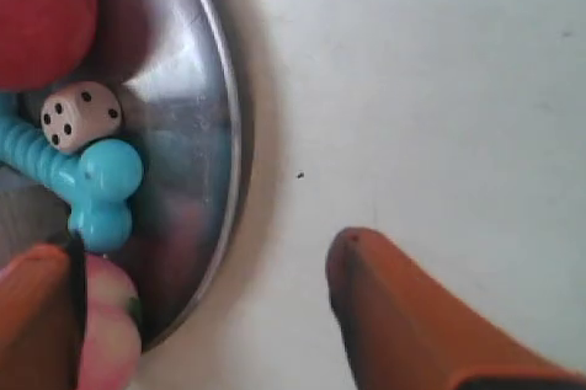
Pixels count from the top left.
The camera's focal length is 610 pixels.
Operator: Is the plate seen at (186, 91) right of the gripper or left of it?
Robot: Going by the photo, left.
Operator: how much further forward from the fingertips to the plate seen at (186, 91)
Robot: 15.7cm from the fingertips.
